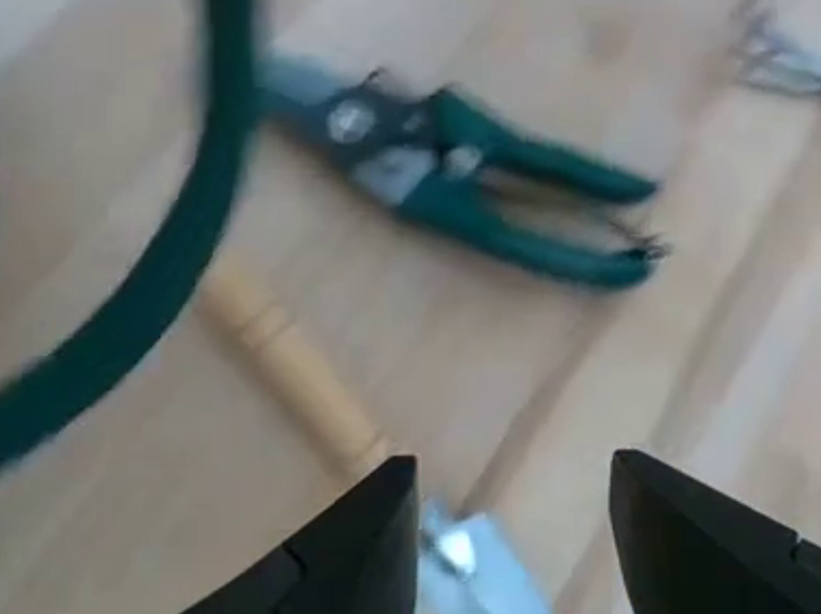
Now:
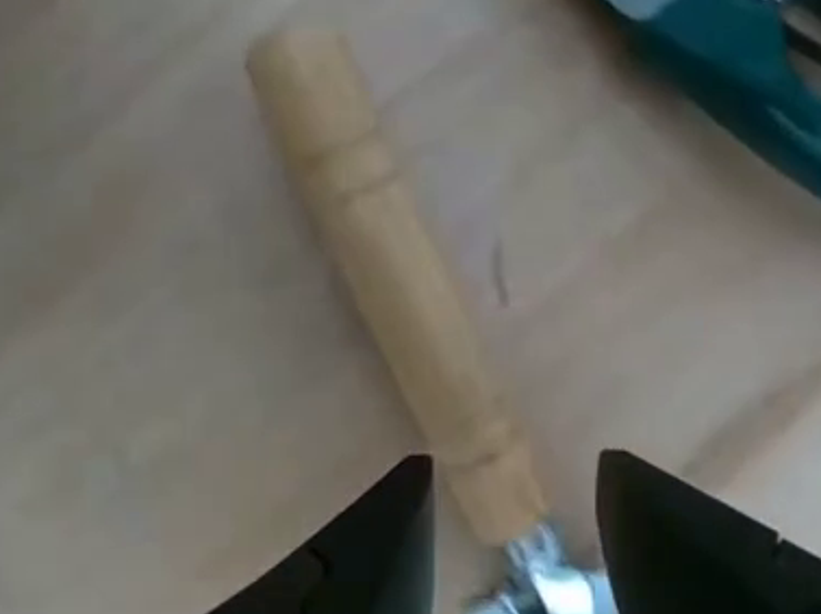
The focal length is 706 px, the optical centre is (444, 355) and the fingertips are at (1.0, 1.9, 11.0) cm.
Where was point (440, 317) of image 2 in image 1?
[333, 394]
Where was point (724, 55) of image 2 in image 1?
[449, 213]
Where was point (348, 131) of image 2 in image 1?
[259, 306]
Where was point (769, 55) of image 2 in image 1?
[474, 205]
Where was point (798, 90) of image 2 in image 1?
[494, 220]
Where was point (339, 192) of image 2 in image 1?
[261, 339]
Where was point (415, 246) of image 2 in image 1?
[310, 358]
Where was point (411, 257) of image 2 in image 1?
[309, 365]
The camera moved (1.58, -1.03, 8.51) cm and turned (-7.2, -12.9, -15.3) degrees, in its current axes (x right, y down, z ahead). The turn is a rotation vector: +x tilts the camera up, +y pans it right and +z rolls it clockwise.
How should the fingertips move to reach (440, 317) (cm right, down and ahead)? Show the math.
In image 1: (333, 394)
Lens distortion: small
Without the rotation = (333, 394) rotated by (7.2, 12.9, 15.3) degrees = (497, 297)
Parallax in x = 497 - 440 = 57 px
Pixels from centre = 497 - 444 = 53 px
Depth = (focal length × move right - pixels from centre × move ahead) / parallax = (706 × 1.58 - 53 × 8.51) / 57 = (1115.48 - 451.03) / 57 = 664.45 / 57 = 11.7 cm
Right of the camera = (x - centre x) × depth / focal length = (440 - 444) × 11.7 / 706 = -0.1 cm
Down from the camera = (y - centre y) × depth / focal length = (317 - 355) × 11.7 / 706 = -0.6 cm
Offset = (right, down, depth) - fingertips = (-0.1, -0.6, 11.7) - (1.0, 1.9, 11.0) = (-1.1, -2.5, 0.7) cm
Would closing now pinch that exact spot? no
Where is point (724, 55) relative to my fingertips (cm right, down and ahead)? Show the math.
In image 1: (449, 213)
Lens distortion: small
Without the rotation = (449, 213) rotated by (7.2, 12.9, 15.3) degrees = (665, 141)
Parallax in y = 141 - 55 = 86 px
Pixels from centre = 141 - 355 = -214 px
Depth = (focal length × move down - pixels from centre × move ahead) / parallax = (706 × (-1.03) - (-214) × 8.51) / 86 = (-727.18 - (-1821.14)) / 86 = 1093.96 / 86 = 12.7 cm
Right of the camera = (x - centre x) × depth / focal length = (724 - 444) × 12.7 / 706 = 5.0 cm
Down from the camera = (y - centre y) × depth / focal length = (55 - 355) × 12.7 / 706 = -5.4 cm
Offset = (right, down, depth) - fingertips = (5.0, -5.4, 12.7) - (1.0, 1.9, 11.0) = (4.0, -7.3, 1.7) cm
Would closing now pinch that exact spot? no
